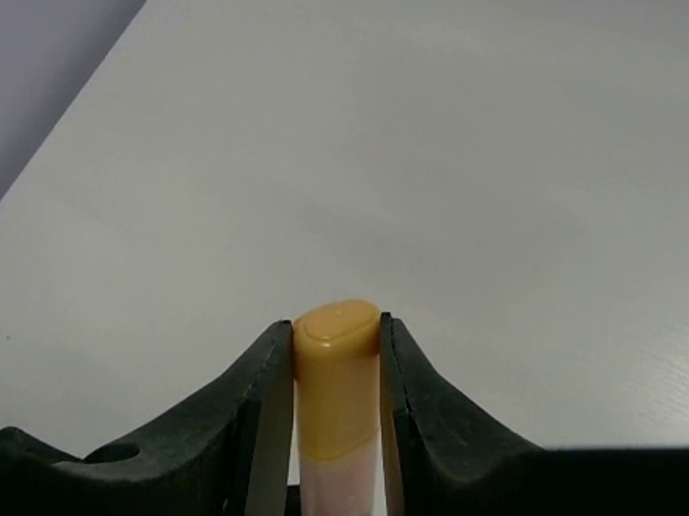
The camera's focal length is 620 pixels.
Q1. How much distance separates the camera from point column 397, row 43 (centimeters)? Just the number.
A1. 45

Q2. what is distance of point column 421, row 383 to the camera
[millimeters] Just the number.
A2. 101

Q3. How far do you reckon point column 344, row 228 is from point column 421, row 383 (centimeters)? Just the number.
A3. 31

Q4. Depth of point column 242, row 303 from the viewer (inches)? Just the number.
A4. 16

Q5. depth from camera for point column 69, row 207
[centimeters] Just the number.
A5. 50

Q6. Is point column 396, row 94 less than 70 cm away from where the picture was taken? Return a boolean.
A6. True

